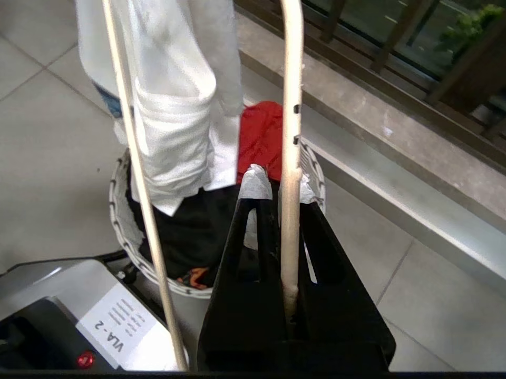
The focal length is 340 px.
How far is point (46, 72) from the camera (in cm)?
106.1
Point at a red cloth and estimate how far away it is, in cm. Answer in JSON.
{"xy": [261, 116], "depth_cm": 59.1}
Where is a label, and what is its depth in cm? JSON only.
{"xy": [116, 324], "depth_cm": 57.3}
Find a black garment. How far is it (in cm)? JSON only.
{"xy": [193, 232], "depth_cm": 58.9}
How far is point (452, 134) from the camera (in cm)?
69.5
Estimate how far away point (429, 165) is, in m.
0.70
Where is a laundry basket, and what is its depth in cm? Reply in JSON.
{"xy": [130, 236], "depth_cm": 58.0}
